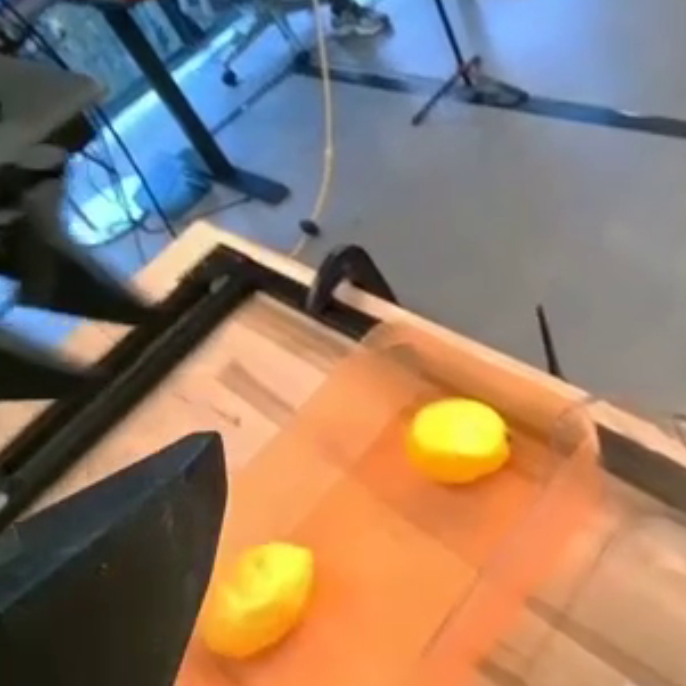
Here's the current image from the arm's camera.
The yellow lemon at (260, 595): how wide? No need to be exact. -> 51 millimetres.
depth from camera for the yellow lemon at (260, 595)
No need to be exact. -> 439 millimetres.
